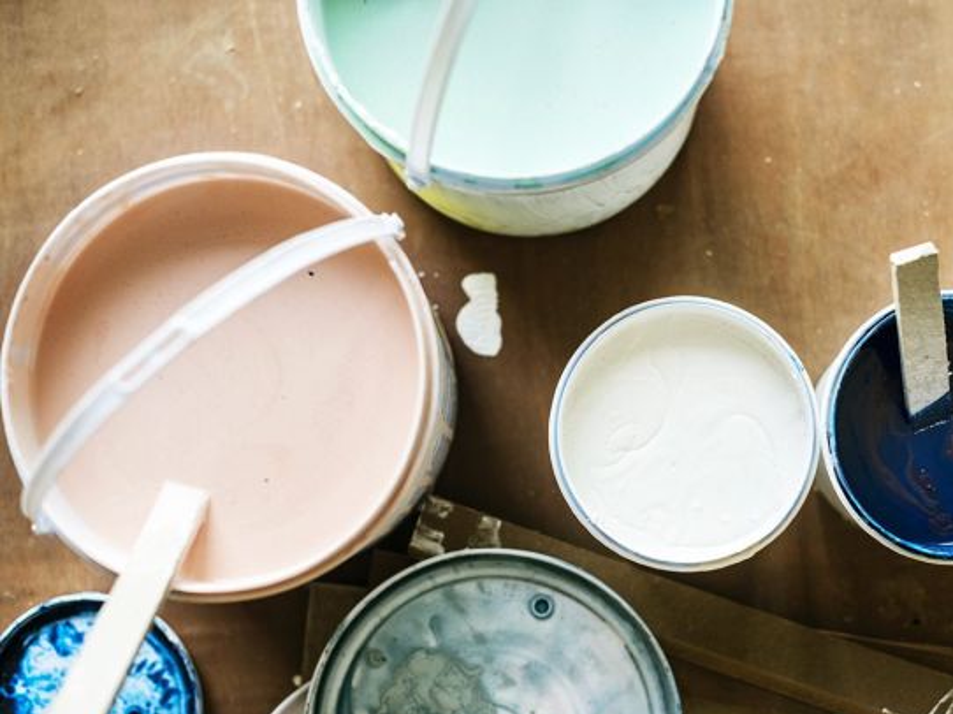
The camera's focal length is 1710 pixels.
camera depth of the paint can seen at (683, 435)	686 mm.
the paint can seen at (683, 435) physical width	106 mm.
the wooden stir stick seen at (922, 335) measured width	18 mm.
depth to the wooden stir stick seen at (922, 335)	659 mm.
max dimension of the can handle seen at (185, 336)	164 mm.
